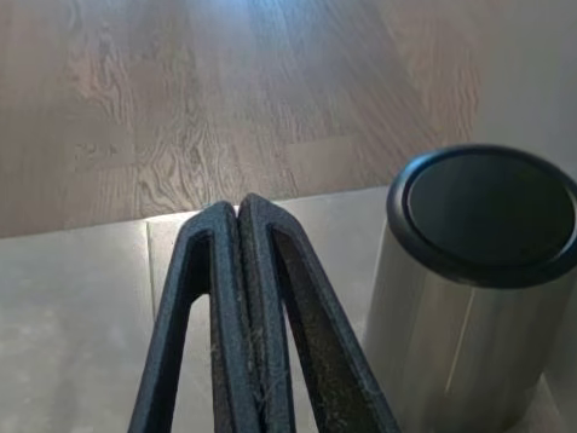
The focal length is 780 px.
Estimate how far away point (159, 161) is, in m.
1.301
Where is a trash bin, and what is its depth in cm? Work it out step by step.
Location: (488, 237)
Edge pixels: (376, 278), (563, 310)
Size in pixels = sqrt((563 - 376)^2 + (310 - 278)^2) = 190 px
True size: about 18.8 cm
Distance from the camera = focal length * true size / size in pixels = 780 * 18.8 / 190 = 77.2 cm
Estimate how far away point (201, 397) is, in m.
0.999
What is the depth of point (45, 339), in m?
1.096
